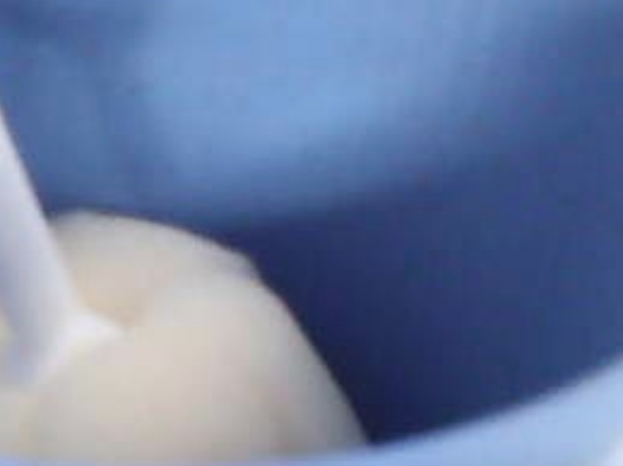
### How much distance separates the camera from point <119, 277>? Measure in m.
0.116

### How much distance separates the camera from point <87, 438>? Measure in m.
0.099

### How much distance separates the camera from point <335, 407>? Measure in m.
0.120

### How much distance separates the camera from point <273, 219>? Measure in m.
0.127

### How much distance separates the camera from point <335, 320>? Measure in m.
0.131

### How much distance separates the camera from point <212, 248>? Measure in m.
0.126

